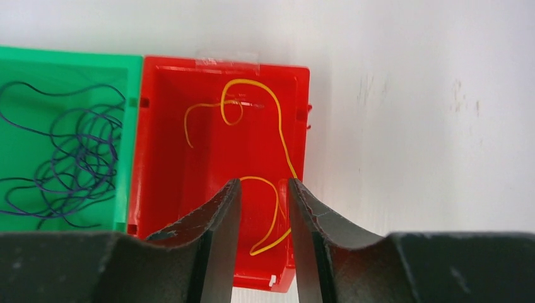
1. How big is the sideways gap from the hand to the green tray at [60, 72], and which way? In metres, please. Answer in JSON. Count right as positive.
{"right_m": -0.160}
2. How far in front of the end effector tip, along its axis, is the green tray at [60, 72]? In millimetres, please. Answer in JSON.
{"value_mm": 101}
